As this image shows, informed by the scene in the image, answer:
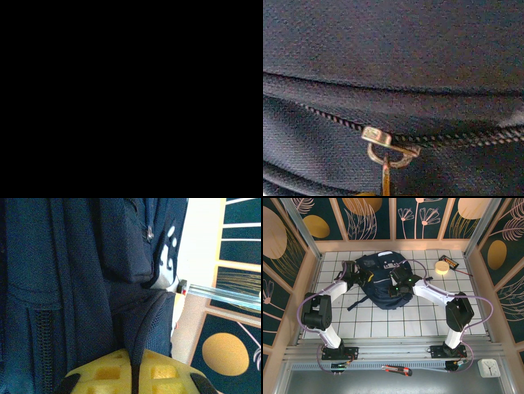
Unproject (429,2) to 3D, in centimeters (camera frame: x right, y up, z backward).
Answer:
(0.9, 2.4, -8.8)

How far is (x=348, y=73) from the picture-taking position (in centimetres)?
9.2

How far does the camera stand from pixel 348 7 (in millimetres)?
92

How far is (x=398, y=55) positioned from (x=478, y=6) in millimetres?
23

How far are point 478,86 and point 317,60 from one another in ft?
0.139

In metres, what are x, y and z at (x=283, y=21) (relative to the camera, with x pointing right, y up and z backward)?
(-0.031, 0.022, -0.098)

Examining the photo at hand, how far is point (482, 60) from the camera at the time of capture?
0.282 ft

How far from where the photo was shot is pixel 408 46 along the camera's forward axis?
89mm

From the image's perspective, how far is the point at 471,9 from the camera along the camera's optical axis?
0.283ft

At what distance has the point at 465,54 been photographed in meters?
0.087

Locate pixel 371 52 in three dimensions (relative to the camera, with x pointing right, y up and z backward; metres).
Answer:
(-0.006, 0.012, -0.091)

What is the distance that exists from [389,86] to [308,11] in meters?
0.031

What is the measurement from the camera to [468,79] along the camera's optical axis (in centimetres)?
8.7

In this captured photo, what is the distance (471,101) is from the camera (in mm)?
87

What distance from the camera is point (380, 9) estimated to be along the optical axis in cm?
9.0

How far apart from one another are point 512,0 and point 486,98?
2.4cm
